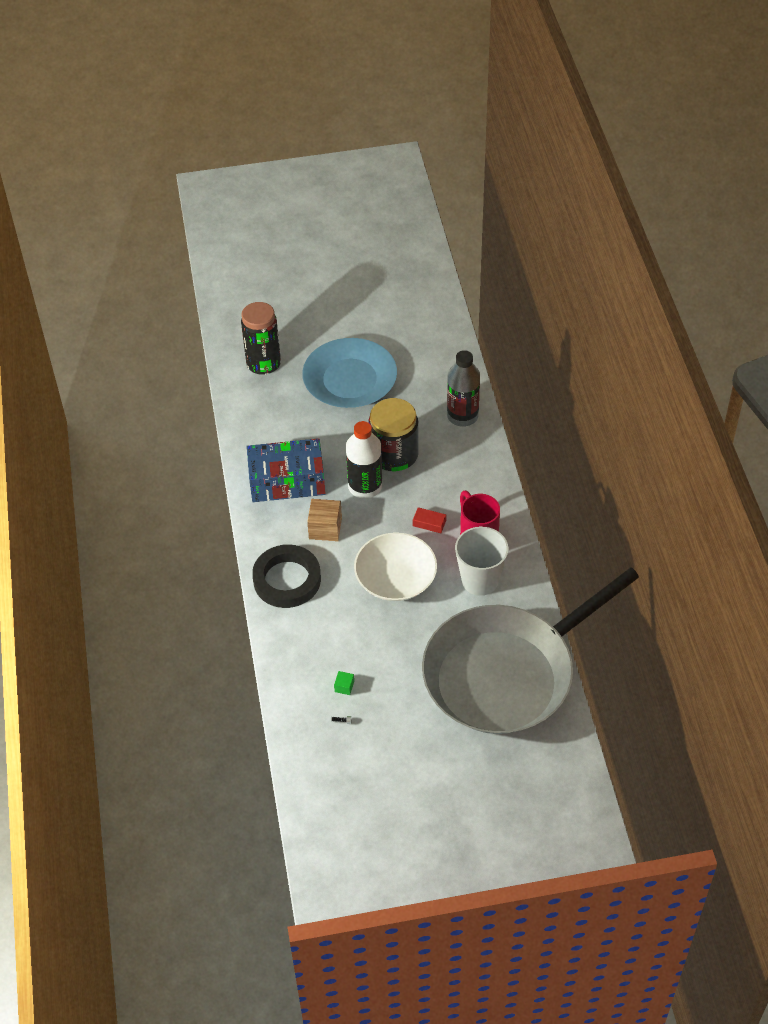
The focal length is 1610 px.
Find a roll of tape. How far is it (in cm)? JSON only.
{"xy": [286, 595], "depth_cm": 268.3}
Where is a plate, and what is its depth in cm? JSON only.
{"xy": [349, 372], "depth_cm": 301.4}
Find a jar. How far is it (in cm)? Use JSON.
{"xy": [395, 433], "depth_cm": 278.8}
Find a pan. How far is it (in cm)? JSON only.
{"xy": [505, 663], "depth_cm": 261.6}
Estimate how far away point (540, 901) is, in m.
1.989
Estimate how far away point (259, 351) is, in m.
2.963
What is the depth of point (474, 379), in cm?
284.9
